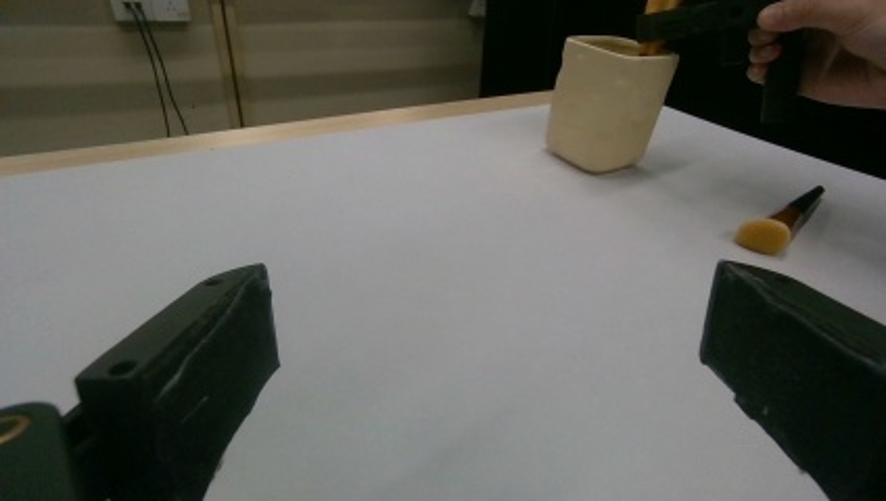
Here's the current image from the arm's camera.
If a tool must reach the brush at [780, 222] from the side not facing the cream cup at [609, 107], is that right or left, from the camera's view?
right
Which side edge of the image is the brush at [780, 222] not nearer to than the cream cup at [609, 107], left or right?
left
